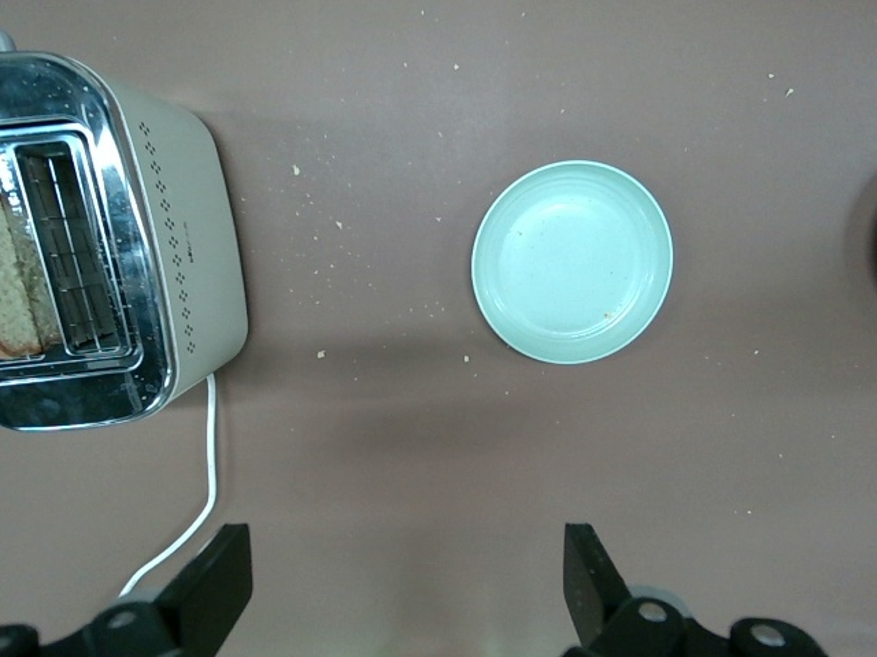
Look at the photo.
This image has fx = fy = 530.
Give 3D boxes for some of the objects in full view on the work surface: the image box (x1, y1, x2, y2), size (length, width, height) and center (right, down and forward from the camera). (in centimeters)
- light turquoise plate: [471, 160, 673, 364], [19.4, 19.2, 1.7], [13.2, -6.3, 53.0] cm

